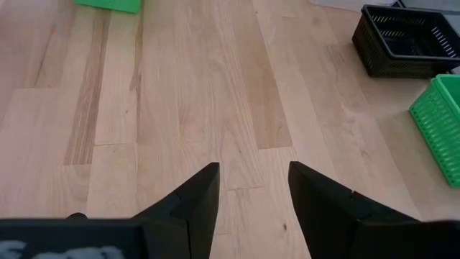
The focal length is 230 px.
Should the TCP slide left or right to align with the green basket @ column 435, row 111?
Right, as far as I can tell.

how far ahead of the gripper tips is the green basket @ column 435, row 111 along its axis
20.6 cm along the approach axis.

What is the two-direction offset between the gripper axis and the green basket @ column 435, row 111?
Move 26.4 cm right and 2.8 cm down.

